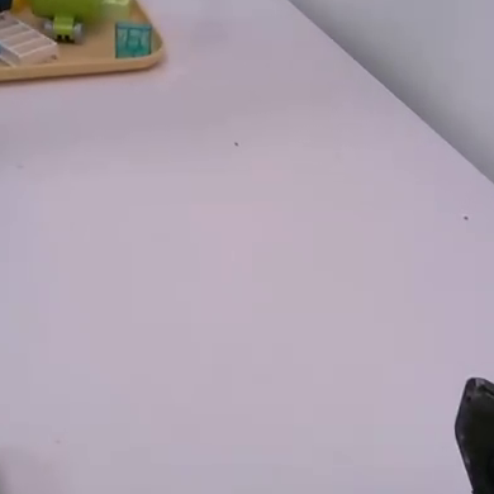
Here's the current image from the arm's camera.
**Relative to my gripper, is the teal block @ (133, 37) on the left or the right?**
left

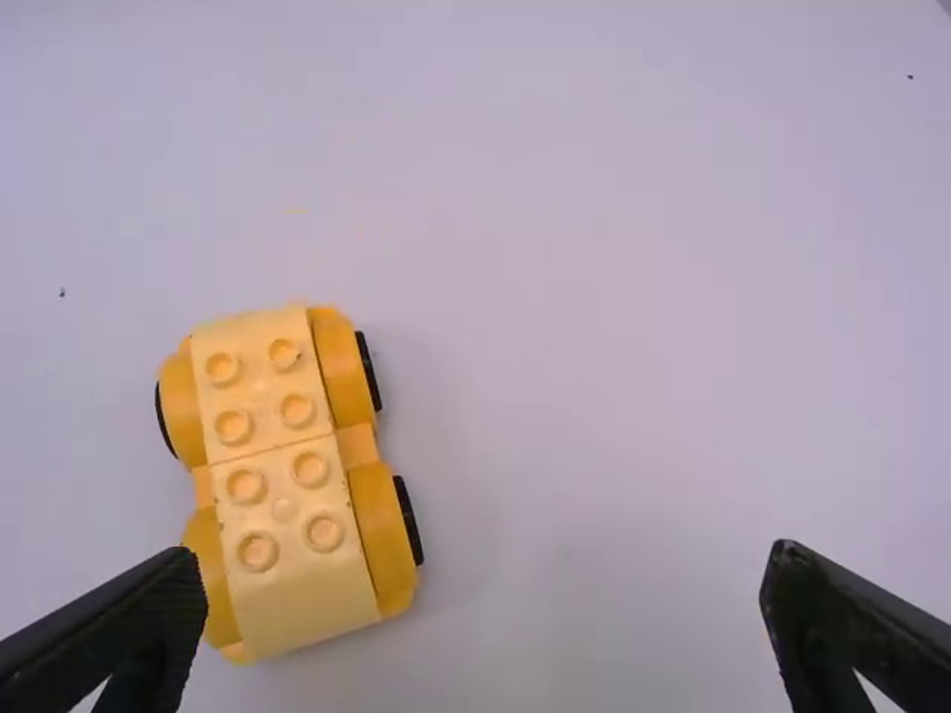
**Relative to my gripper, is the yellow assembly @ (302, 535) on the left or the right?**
left

